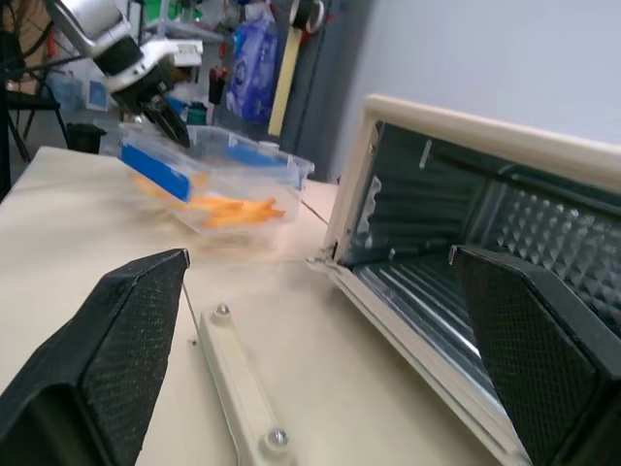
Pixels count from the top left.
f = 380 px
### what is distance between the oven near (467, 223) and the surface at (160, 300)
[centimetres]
That's roughly 42.6 centimetres.

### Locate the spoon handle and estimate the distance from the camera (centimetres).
The camera can't see the spoon handle from here.

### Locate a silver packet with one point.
I'd need a view that shows the silver packet, and this one doesn't.

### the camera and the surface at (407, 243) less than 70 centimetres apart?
yes

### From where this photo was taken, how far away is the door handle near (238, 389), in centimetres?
That's 22.1 centimetres.

